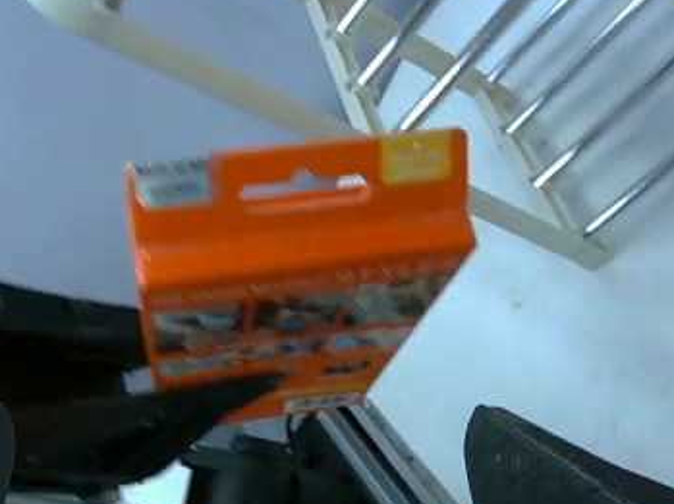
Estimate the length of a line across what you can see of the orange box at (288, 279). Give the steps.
True size ≈ 9.7 cm
Edges: (139, 297), (463, 260)
Apparent size = √((463 − 139)² + (297 − 260)²) = 326 px
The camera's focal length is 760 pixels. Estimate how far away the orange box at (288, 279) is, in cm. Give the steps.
Distance from the camera = focal length × true size ÷ apparent size = 760 × 9.7 ÷ 326 = 22.6 cm
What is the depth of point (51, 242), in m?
0.740
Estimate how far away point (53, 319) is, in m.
0.297
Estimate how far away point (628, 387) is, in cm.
45.1
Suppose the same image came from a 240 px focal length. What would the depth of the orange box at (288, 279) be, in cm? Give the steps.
Distance from the camera = focal length × true size ÷ apparent size = 240 × 9.7 ÷ 326 = 7.1 cm
